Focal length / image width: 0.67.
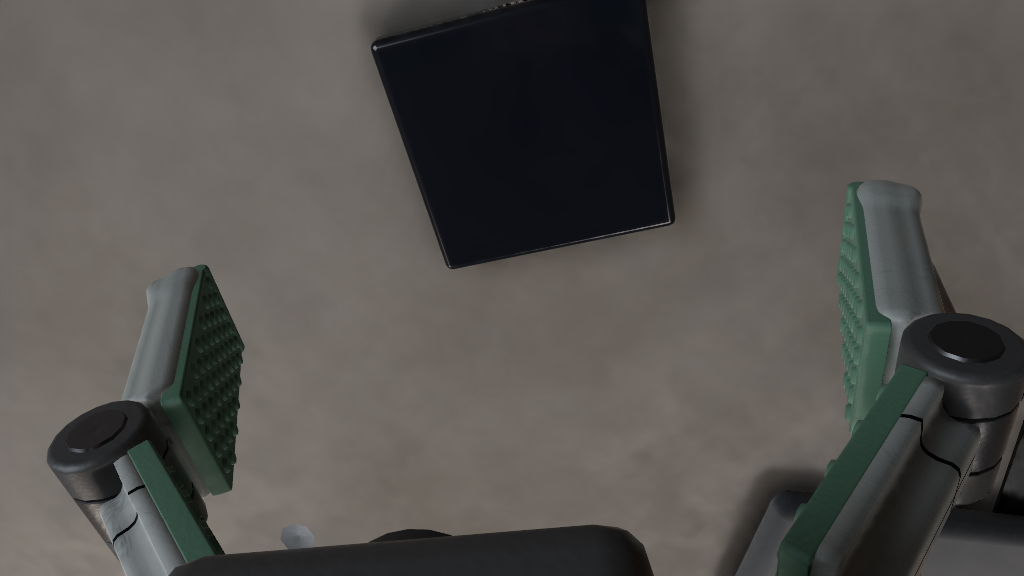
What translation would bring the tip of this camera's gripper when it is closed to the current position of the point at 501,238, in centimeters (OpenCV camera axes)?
(-0.6, -1.5, 10.6)

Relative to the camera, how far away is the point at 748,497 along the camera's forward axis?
1.163 feet

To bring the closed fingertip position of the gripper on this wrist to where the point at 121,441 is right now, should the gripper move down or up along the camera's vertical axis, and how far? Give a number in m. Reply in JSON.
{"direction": "down", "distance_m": 0.028}

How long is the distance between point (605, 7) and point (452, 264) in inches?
4.26

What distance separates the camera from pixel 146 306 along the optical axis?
29.8cm

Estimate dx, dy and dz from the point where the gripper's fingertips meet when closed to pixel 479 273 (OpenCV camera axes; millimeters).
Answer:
(-15, -2, 127)

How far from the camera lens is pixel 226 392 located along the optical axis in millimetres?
143

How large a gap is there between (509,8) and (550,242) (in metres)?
0.085

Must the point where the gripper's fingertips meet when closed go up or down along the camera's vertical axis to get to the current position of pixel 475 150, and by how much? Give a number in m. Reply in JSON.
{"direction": "up", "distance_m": 0.044}

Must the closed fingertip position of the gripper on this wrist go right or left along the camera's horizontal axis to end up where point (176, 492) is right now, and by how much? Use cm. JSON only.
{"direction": "left", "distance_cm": 5.0}

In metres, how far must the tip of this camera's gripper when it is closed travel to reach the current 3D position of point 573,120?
0.098

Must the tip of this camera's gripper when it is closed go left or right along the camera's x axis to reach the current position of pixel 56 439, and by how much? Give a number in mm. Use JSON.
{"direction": "left", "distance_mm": 75}

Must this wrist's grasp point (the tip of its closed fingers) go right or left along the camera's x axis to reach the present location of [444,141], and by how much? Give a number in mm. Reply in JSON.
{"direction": "left", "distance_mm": 26}

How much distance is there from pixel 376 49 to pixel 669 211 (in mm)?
117

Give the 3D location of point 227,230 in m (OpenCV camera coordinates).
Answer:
(-0.113, -0.023, 0.277)

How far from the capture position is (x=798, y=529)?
0.079m

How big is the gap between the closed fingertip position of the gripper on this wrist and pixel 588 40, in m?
0.102

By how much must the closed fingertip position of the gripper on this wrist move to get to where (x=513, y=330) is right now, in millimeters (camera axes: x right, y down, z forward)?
(-1, 22, 142)

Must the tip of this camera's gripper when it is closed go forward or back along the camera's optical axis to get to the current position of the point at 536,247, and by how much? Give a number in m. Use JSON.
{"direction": "forward", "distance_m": 0.108}

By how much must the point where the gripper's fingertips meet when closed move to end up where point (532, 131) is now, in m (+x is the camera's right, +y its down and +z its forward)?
(0.005, -0.050, 0.083)
